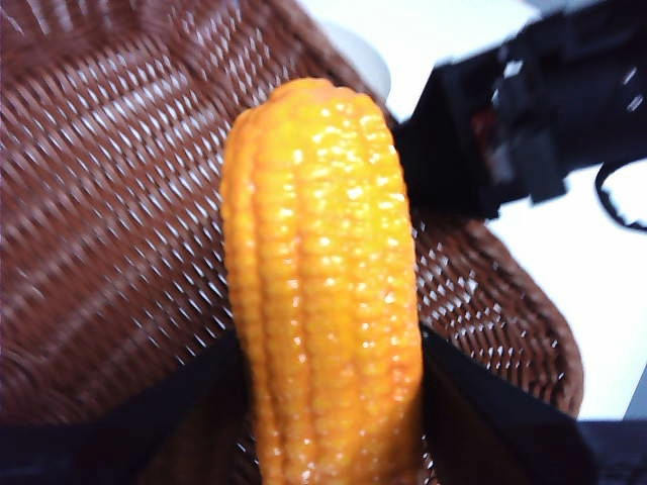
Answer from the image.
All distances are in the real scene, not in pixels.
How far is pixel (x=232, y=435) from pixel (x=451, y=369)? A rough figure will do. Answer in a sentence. The direct distance between pixel (x=232, y=435) and pixel (x=451, y=369) works out to 5 cm.
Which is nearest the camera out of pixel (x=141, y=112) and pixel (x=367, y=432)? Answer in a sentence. Weighing pixel (x=141, y=112) against pixel (x=367, y=432) for camera distance, the nearer is pixel (x=367, y=432).
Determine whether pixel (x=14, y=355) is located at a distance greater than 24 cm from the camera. No.
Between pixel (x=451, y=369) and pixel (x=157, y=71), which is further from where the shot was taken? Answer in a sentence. Of pixel (x=157, y=71) and pixel (x=451, y=369), the one sitting further away is pixel (x=157, y=71).
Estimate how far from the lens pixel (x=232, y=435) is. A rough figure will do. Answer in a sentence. The depth of pixel (x=232, y=435) is 11 cm.
